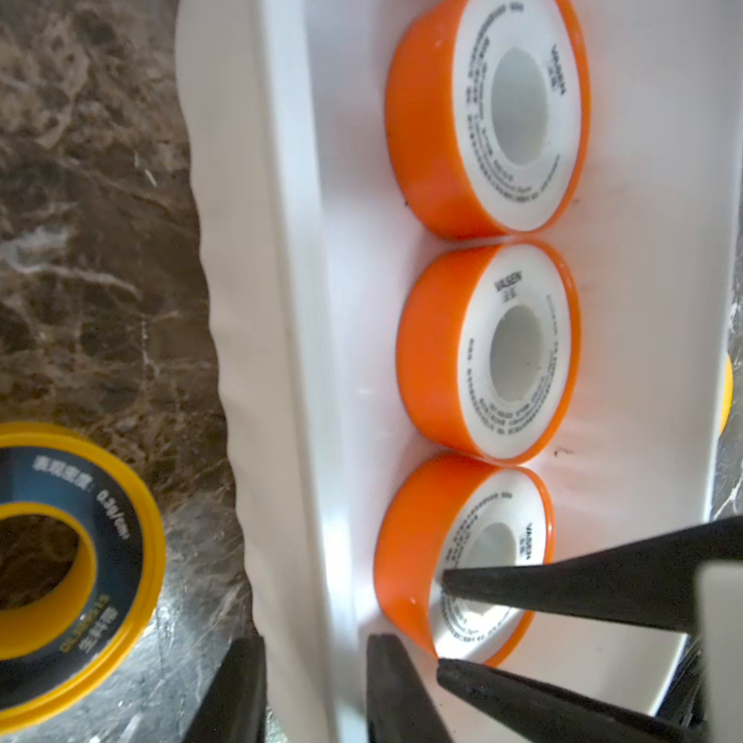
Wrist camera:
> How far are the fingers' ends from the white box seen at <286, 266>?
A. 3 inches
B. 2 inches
A
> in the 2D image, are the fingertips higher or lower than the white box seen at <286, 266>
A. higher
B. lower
B
